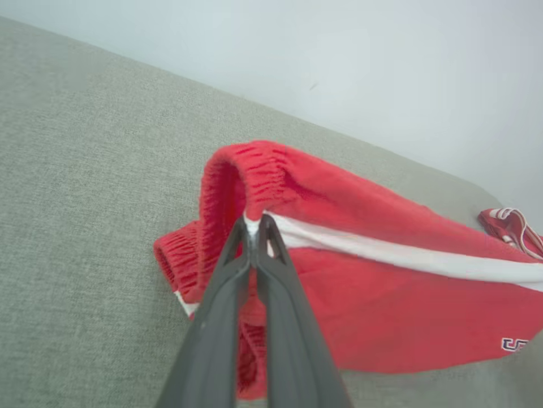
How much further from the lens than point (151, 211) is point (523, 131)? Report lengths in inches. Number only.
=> 19.6
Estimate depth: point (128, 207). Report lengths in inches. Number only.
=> 7.2
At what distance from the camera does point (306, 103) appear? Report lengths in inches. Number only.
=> 23.0
